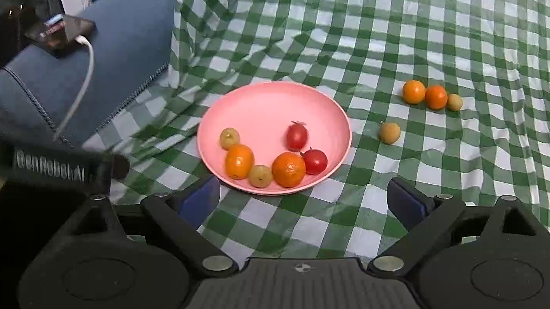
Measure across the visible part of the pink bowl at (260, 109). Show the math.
Real size ≈ 19.3 cm
Edge pixels: (198, 146), (350, 130)
Size in the image = √((350 − 198)² + (146 − 130)²) = 153 px
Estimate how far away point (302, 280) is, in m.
0.052
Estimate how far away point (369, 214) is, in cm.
29.6
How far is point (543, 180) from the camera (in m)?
0.309
